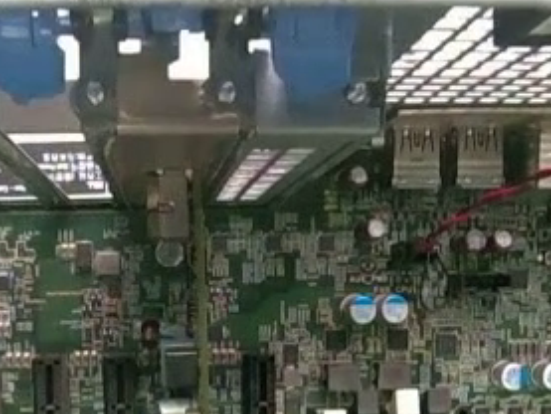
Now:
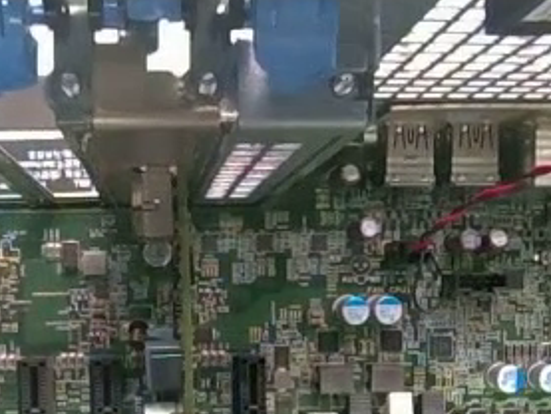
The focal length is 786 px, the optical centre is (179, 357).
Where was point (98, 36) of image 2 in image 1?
[122, 46]
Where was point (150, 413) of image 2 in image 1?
[165, 409]
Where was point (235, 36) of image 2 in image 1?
[253, 46]
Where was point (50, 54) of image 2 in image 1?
[76, 64]
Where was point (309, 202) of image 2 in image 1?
[317, 203]
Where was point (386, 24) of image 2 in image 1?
[397, 35]
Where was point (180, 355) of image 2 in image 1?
[194, 352]
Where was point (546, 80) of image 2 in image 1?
[549, 86]
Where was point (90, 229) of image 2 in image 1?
[104, 230]
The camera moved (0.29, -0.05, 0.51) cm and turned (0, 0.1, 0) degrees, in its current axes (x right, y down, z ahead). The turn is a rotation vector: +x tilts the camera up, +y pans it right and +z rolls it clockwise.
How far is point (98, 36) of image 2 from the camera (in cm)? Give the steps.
Same point in image 1: (122, 46)
Lens distortion: small
Corrected for the turn = (122, 46) rotated by (0, -0.1, 0) degrees = (121, 46)
Disparity in x = 121 - 98 = 23 px
Pixels from centre = 121 - 179 = -58 px
Depth = (focal length × move right - pixels from centre × move ahead) / disparity = (786 × 0.29 - (-58) × 0.51) / 23 = (227.94 - (-29.58)) / 23 = 257.52 / 23 = 11.2 cm
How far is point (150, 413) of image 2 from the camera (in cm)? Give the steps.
Same point in image 1: (165, 409)
Lens distortion: small
Corrected for the turn = (165, 409) rotated by (0, -0.1, 0) degrees = (164, 409)
Disparity in x = 164 - 150 = 14 px
Pixels from centre = 164 - 179 = -15 px
Depth = (focal length × move right - pixels from centre × move ahead) / disparity = (786 × 0.29 - (-15) × 0.51) / 14 = (227.94 - (-7.65)) / 14 = 235.59 / 14 = 16.8 cm
